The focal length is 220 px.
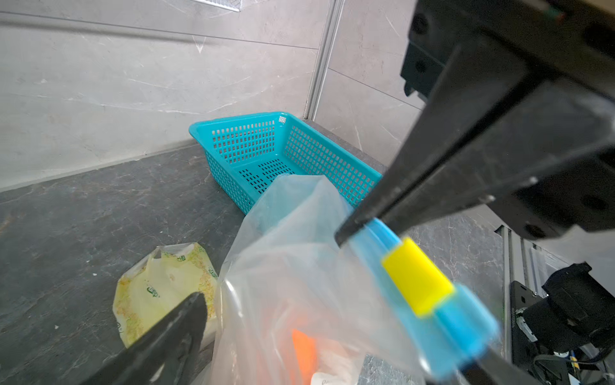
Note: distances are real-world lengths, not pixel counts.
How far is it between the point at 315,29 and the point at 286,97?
223 millimetres

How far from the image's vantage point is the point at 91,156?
41.2 cm

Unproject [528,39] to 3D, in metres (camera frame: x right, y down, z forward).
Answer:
(0.062, -0.038, 0.060)

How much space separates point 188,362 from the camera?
0.255 feet

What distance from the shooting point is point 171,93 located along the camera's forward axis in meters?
0.47

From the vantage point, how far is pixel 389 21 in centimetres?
65.0

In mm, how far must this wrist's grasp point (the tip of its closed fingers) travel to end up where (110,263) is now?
342

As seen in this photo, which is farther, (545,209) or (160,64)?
(160,64)

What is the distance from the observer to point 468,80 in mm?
66

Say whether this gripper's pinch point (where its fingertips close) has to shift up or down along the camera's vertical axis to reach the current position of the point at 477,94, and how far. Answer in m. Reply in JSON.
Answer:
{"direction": "up", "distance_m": 0.075}

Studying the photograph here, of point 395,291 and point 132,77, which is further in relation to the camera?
point 132,77

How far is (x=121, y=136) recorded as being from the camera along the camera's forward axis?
436mm

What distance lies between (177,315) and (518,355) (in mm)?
496

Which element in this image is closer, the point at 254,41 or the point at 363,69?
the point at 254,41

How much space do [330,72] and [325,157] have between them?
45.4 cm

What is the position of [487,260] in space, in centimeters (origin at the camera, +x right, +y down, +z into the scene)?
(40.8, 15.9, 48.5)

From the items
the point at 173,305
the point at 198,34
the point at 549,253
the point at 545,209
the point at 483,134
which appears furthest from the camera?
the point at 549,253

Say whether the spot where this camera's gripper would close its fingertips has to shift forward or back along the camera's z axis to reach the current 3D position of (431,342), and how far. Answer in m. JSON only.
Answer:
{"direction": "back", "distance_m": 0.041}

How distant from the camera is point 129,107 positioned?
42.6cm

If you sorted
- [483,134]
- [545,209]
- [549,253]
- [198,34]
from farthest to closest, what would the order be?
[549,253] > [198,34] > [545,209] > [483,134]

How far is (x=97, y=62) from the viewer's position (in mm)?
364

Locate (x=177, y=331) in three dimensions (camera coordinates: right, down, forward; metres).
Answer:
(-0.042, 0.044, 0.069)

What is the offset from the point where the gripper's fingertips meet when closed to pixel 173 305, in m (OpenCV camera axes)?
(-0.148, 0.075, 0.143)

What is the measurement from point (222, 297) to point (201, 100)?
1.699 feet

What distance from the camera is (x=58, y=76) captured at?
0.34 meters

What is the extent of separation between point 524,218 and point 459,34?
0.265 feet

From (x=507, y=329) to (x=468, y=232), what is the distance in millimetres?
227
